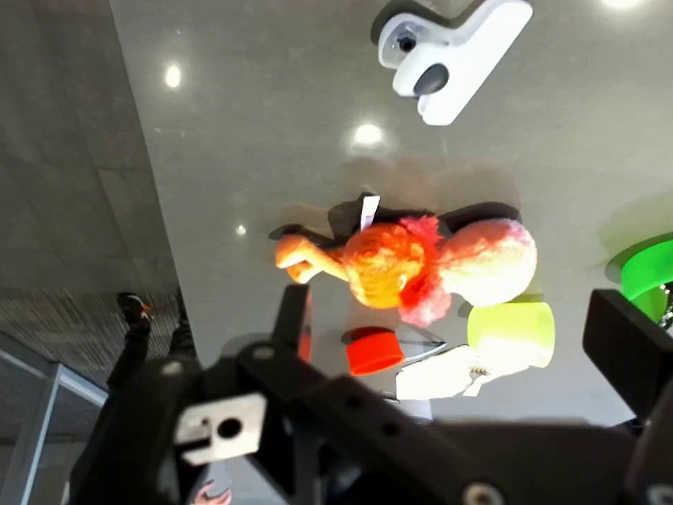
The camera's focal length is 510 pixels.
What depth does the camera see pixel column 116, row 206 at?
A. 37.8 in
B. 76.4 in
B
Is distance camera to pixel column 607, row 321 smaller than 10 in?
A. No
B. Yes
B
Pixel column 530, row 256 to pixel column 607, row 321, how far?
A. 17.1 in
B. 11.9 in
B
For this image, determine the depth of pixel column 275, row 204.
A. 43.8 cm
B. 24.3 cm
A
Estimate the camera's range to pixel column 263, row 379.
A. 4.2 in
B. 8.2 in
A
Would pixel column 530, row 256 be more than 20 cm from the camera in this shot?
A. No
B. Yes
B
